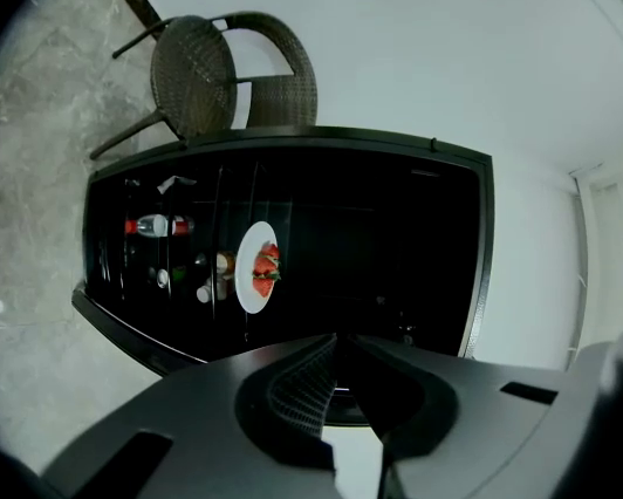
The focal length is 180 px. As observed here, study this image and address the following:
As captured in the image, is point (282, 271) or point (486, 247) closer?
point (486, 247)

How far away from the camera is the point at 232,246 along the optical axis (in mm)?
552

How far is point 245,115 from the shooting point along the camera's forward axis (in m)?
0.597

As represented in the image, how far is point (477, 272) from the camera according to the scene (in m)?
0.186

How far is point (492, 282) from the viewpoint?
2.058ft

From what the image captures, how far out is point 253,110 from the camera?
0.585 meters

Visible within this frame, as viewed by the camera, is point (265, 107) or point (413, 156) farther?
point (265, 107)

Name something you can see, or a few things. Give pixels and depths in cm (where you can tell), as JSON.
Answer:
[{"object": "dark wicker chair", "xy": [214, 74]}, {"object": "plate", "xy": [247, 279], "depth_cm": 27.4}]

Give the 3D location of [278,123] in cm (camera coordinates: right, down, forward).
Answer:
(-14.1, -48.1, 59.9)

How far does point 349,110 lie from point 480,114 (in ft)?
2.264

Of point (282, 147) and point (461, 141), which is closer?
point (282, 147)

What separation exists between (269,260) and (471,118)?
3.605 feet

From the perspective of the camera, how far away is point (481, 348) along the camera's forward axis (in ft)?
2.068

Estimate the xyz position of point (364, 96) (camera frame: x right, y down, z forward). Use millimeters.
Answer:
(209, -673, 605)

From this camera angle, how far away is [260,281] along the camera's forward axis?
29.0 centimetres

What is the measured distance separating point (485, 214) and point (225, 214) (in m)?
0.648

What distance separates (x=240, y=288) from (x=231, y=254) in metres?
0.277

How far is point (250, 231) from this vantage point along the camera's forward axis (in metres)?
0.269
